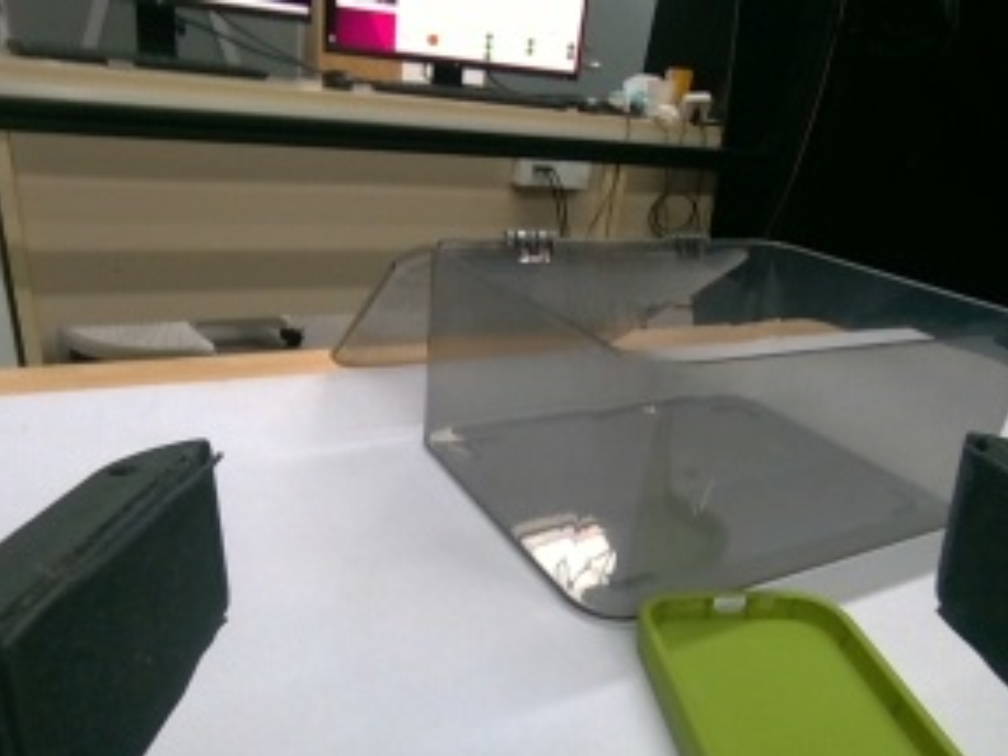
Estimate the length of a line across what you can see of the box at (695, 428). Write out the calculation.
Actual size: about 25.4 cm
Opposite edges: (425, 428), (995, 428)
Apparent size = 995 - 425 = 570 px
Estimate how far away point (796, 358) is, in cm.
24.8
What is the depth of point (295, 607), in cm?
25.6
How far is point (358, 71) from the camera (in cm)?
173.5
